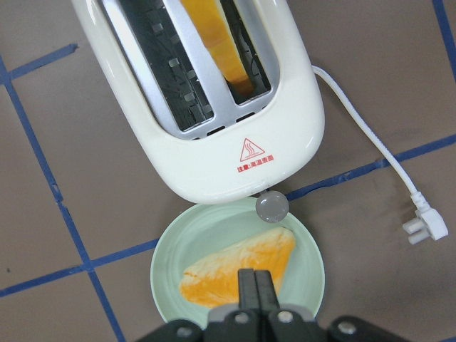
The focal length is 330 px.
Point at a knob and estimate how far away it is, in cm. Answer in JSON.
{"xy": [271, 206], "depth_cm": 24.1}
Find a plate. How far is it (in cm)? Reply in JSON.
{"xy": [167, 257], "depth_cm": 38.9}
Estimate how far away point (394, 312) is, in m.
0.394
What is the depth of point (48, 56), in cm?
37.0
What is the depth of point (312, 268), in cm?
37.6
